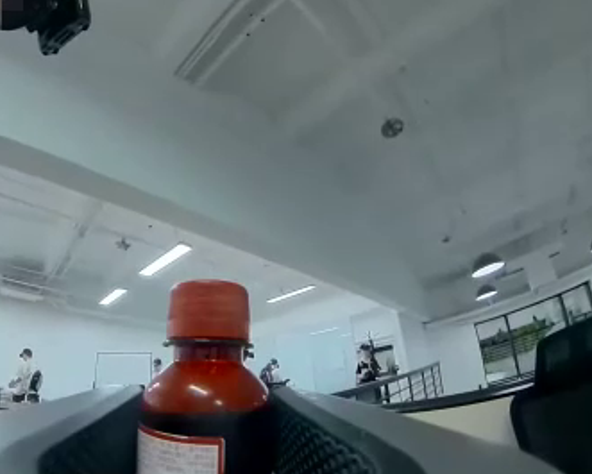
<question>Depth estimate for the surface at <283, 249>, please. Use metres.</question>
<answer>The depth is 2.240 m.</answer>
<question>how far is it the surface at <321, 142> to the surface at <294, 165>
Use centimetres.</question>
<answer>It's about 46.4 cm.</answer>
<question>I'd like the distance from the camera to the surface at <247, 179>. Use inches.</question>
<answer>The camera is 86.6 in from the surface at <247, 179>.</answer>
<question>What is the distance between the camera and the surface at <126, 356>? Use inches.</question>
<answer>157.2 in.</answer>
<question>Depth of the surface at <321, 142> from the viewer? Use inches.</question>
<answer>Roughly 127.2 in.</answer>
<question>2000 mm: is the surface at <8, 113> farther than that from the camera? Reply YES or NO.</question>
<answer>NO</answer>
